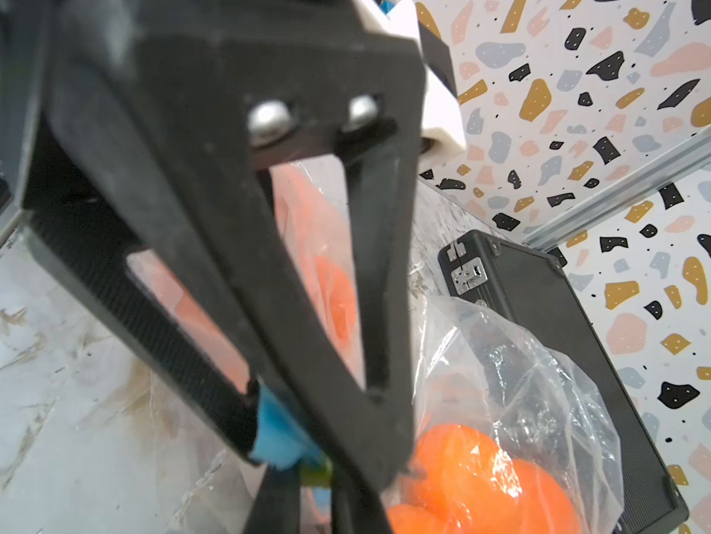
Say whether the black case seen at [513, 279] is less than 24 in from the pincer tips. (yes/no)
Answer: yes
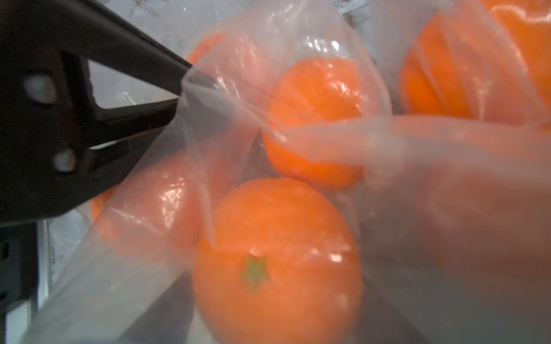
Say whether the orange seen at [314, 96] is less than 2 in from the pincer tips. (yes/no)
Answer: no
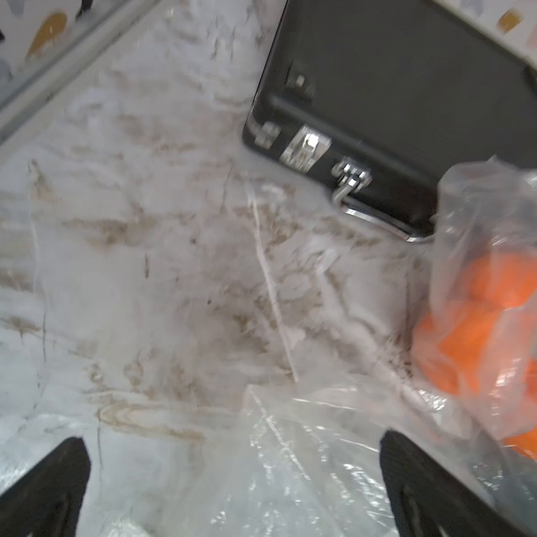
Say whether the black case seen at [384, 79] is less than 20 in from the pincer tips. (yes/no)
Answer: yes
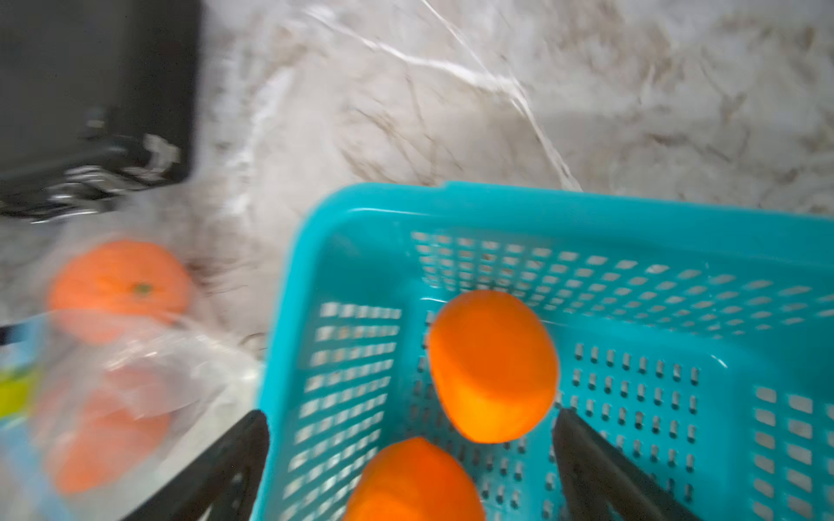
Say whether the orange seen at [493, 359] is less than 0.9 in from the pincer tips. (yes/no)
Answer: no
